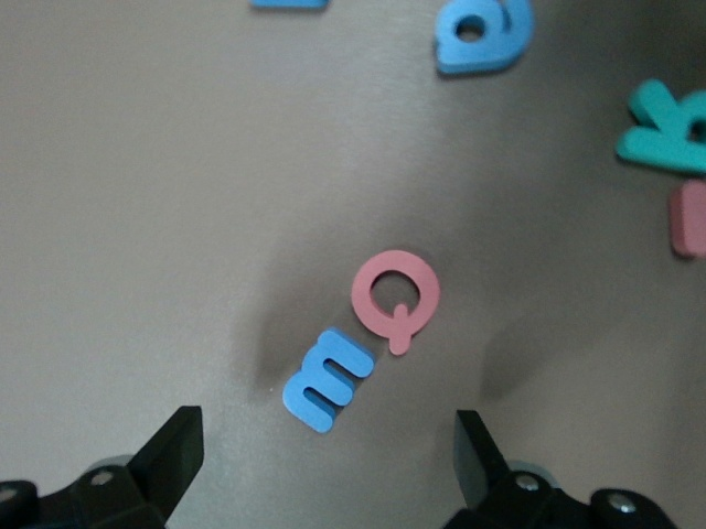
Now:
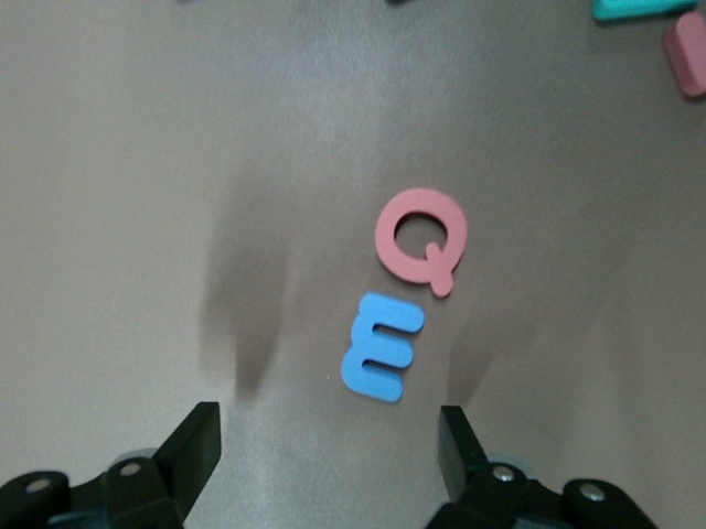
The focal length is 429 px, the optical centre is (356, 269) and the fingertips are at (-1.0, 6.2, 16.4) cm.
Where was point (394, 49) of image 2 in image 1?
[429, 118]
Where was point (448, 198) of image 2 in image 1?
[430, 269]
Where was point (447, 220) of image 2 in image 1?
[422, 289]
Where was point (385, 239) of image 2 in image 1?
[362, 287]
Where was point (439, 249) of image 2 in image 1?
[407, 312]
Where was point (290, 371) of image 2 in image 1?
[239, 372]
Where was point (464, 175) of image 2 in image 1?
[453, 252]
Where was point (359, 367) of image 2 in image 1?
[301, 391]
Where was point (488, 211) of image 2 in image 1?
[463, 291]
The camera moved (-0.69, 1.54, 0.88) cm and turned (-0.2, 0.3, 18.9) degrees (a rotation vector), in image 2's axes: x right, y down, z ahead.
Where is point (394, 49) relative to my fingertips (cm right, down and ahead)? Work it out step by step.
In image 1: (429, 118)
Lens distortion: small
Corrected for the turn = (429, 118) rotated by (0.2, -0.3, -18.9) degrees = (374, 101)
Parallax in y = 101 - 49 = 52 px
Pixels from centre = 101 - 269 = -168 px
Depth = (focal length * move down - pixels from centre * move ahead) / parallax = (429 * 1.54 - (-168) * 0.88) / 52 = (660.66 - (-147.84)) / 52 = 808.5 / 52 = 15.5 cm
Right of the camera = (x - centre x) * depth / focal length = (394 - 356) * 15.5 / 429 = 1.4 cm
Down from the camera = (y - centre y) * depth / focal length = (49 - 269) * 15.5 / 429 = -7.9 cm
From the fingertips = (right, down, depth) - fingertips = (1.4, -7.9, 15.5) - (-1.0, 6.2, 16.4) = (2.4, -14.1, -0.9) cm
Would closing now pinch that exact spot? no
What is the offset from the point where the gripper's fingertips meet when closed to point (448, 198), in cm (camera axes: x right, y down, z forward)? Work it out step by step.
In image 1: (430, 269)
Lens distortion: small
Corrected for the turn = (430, 269) rotated by (0.2, -0.3, -18.9) degrees = (424, 244)
Parallax in y = 244 - 198 = 46 px
Pixels from centre = 244 - 269 = -25 px
Depth = (focal length * move down - pixels from centre * move ahead) / parallax = (429 * 1.54 - (-25) * 0.88) / 46 = (660.66 - (-22)) / 46 = 682.66 / 46 = 14.8 cm
Right of the camera = (x - centre x) * depth / focal length = (448 - 356) * 14.8 / 429 = 3.2 cm
Down from the camera = (y - centre y) * depth / focal length = (198 - 269) * 14.8 / 429 = -2.4 cm
From the fingertips = (right, down, depth) - fingertips = (3.2, -2.4, 14.8) - (-1.0, 6.2, 16.4) = (4.2, -8.6, -1.6) cm
Would closing now pinch that exact spot? no
